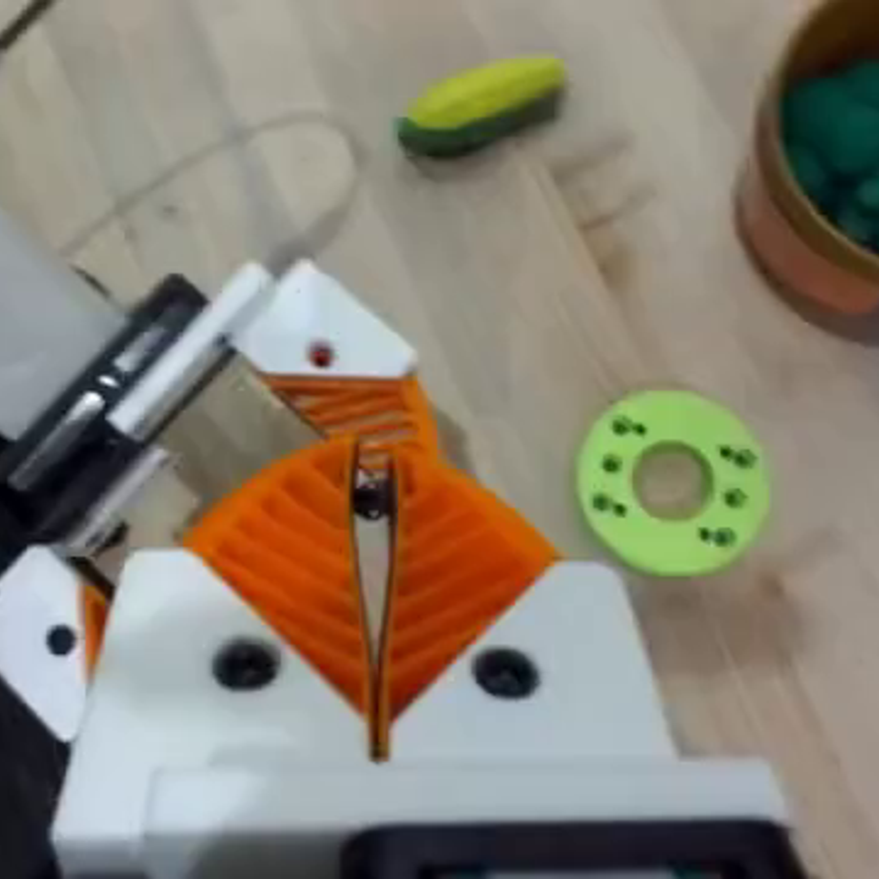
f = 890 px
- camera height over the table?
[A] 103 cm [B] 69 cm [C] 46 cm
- [C]
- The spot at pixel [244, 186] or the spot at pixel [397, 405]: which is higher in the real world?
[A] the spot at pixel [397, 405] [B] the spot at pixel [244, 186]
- [A]
